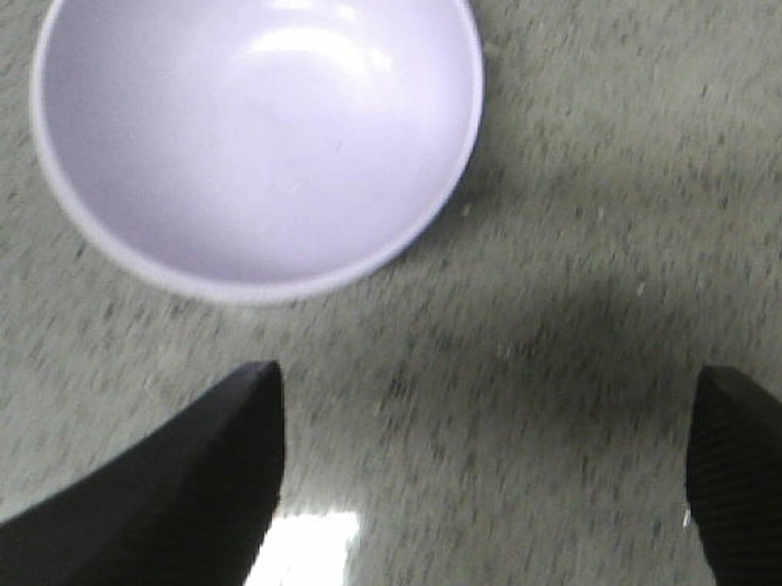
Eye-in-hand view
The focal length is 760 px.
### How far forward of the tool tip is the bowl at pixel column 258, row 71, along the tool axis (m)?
0.186 metres

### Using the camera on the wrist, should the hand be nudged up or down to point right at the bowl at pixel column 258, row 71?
Up

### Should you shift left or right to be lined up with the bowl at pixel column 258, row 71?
Left

